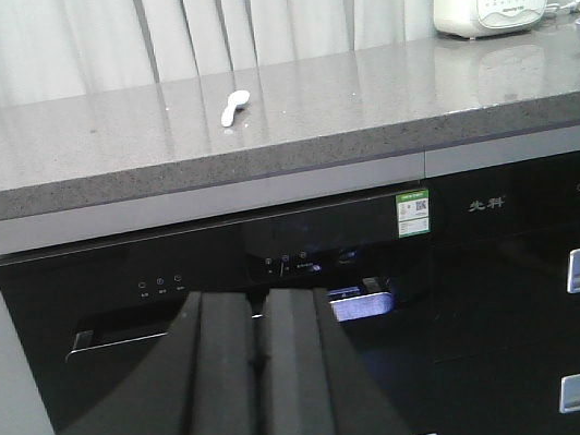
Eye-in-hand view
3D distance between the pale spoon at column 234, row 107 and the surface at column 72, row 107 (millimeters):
463
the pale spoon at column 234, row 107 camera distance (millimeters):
845
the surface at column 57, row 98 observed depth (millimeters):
1251
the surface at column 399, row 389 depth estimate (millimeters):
898
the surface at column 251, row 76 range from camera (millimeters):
1154
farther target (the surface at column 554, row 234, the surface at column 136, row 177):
surface at column 554, row 234
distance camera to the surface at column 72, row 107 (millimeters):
1114
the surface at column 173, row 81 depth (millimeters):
1251
